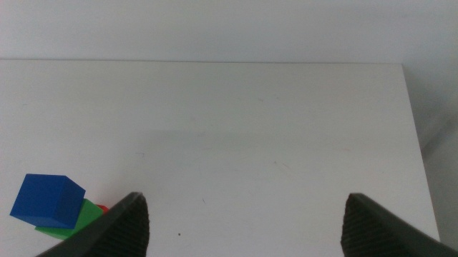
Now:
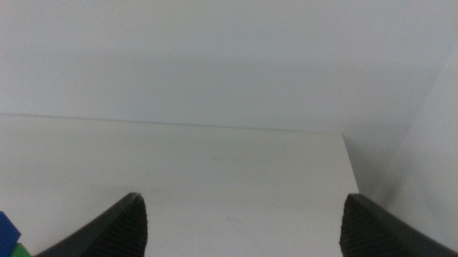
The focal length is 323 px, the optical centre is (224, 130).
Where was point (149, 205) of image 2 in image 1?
[197, 150]
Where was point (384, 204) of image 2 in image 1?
[441, 134]
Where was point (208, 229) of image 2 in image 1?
[256, 174]
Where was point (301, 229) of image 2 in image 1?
[351, 173]
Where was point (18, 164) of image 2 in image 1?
[71, 111]
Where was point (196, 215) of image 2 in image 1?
[243, 159]
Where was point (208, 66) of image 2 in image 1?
out of view
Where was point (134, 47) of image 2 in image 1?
out of view
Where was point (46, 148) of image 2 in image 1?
[94, 94]
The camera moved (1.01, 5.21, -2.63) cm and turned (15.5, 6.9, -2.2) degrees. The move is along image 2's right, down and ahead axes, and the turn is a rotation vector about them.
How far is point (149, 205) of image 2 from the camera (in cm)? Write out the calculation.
In image 1: (197, 150)
Lens distortion: small
With the camera's turn undone = (197, 150) rotated by (-15.5, -6.9, 2.2) degrees = (152, 241)
Parallax in y = 241 - 205 = 36 px
Pixels from centre = 241 - 130 = 111 px
Depth = (focal length * move down - pixels from centre * move ahead) / parallax = (323 * 5.21 - 111 * (-2.63)) / 36 = (1682.83 - (-291.93)) / 36 = 1974.76 / 36 = 54.9 cm
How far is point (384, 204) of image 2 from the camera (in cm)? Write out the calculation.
In image 1: (441, 134)
Lens distortion: small
With the camera's turn undone = (441, 134) rotated by (-15.5, -6.9, 2.2) degrees = (394, 228)
Parallax in y = 228 - 204 = 24 px
Pixels from centre = 228 - 130 = 98 px
Depth = (focal length * move down - pixels from centre * move ahead) / parallax = (323 * 5.21 - 98 * (-2.63)) / 24 = (1682.83 - (-257.74)) / 24 = 1940.57 / 24 = 80.9 cm
